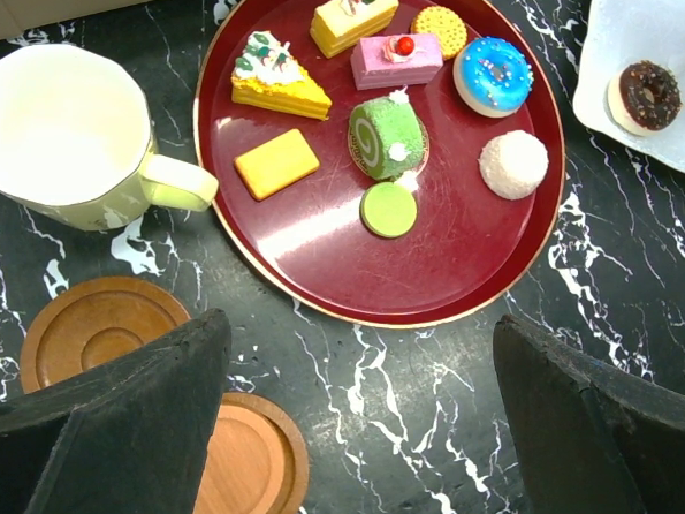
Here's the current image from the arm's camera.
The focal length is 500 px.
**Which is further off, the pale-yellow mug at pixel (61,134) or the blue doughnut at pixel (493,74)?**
blue doughnut

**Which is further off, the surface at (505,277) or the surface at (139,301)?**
surface at (505,277)

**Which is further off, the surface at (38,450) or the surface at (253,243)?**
surface at (253,243)

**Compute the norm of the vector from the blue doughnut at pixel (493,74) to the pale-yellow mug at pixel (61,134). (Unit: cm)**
31.9

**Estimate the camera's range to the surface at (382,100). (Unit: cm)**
36.5

